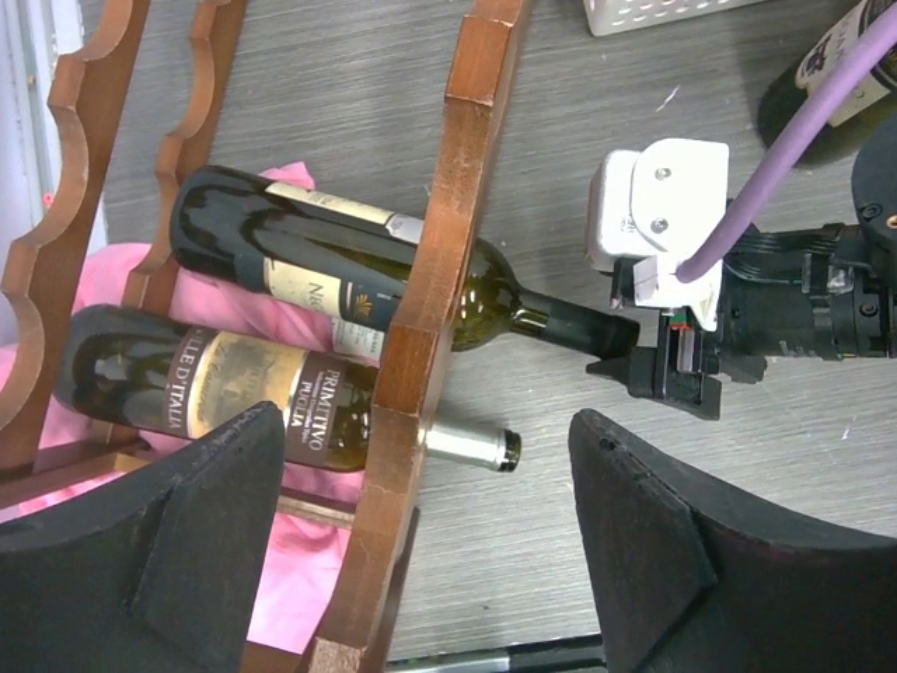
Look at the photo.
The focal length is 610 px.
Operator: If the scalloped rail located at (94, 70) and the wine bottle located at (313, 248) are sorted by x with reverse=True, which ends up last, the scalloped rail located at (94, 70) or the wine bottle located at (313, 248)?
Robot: The scalloped rail
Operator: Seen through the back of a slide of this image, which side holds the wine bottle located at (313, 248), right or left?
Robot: Right
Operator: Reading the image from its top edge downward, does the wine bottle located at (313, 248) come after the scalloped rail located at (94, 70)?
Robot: Yes
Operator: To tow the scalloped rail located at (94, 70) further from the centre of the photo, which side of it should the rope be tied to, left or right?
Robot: Left
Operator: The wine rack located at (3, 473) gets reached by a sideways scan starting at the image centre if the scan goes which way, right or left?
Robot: Left
